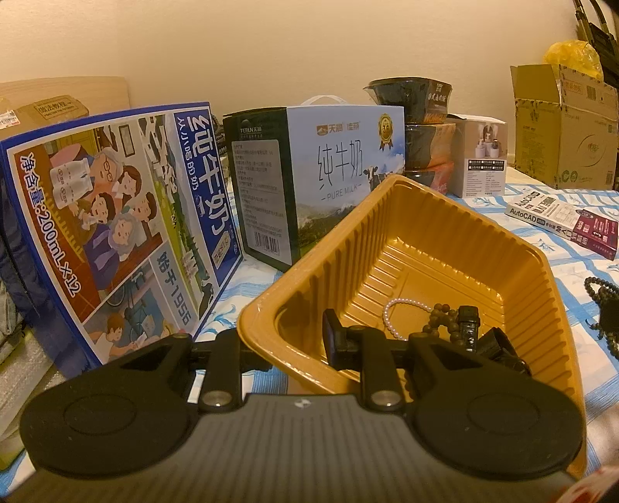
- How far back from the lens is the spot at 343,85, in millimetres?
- The depth is 1031 millimetres.
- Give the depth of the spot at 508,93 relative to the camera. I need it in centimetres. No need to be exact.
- I'd estimate 95 centimetres.
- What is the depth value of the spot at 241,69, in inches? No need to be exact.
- The depth is 40 inches.
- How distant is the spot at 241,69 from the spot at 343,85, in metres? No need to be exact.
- Straight line: 0.43 metres.
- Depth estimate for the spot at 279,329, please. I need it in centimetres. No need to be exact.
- 13 centimetres, roughly.
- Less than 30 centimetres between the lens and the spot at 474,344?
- yes
